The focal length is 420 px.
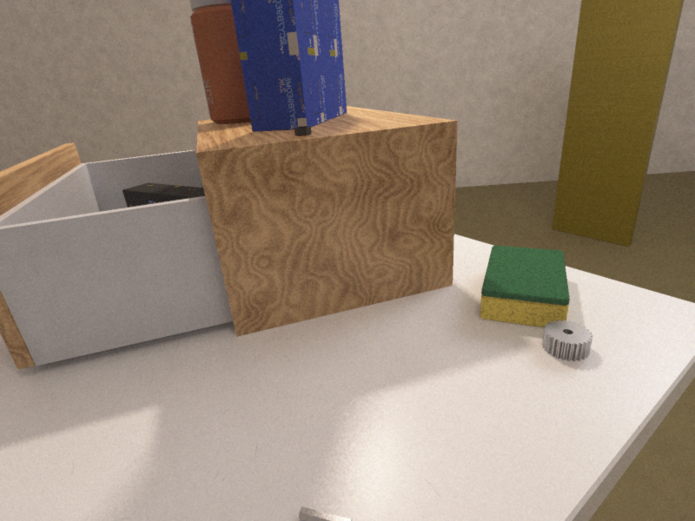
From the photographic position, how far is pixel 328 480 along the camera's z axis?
0.788ft

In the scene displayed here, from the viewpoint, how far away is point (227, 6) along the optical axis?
0.475 meters

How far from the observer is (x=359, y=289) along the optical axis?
407 mm

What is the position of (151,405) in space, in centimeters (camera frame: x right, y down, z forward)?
(-14.5, 10.8, 30.9)

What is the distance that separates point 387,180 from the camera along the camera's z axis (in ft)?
1.227

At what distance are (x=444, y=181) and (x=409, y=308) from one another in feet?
0.412

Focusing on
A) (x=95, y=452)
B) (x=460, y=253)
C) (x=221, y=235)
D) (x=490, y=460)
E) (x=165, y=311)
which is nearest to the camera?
(x=490, y=460)

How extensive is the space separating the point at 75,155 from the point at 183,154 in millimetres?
137

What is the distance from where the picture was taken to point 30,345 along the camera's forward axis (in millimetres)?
344

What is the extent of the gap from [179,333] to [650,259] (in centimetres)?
207.6

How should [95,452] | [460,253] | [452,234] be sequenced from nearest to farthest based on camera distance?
1. [95,452]
2. [452,234]
3. [460,253]

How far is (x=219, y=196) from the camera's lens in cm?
33.3

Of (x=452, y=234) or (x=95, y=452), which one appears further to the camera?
(x=452, y=234)

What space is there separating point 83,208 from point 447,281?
1.495 feet

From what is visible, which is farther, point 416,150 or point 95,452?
point 416,150

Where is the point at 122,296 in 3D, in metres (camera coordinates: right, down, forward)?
(-0.190, 0.031, 0.353)

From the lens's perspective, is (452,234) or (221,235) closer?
(221,235)

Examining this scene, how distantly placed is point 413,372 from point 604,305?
0.664 ft

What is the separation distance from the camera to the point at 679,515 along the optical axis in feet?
2.702

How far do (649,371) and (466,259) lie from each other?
227mm

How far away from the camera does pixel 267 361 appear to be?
0.347 m

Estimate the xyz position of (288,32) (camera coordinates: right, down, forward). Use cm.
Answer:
(-5.3, -20.5, 37.5)

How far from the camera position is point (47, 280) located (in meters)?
0.330
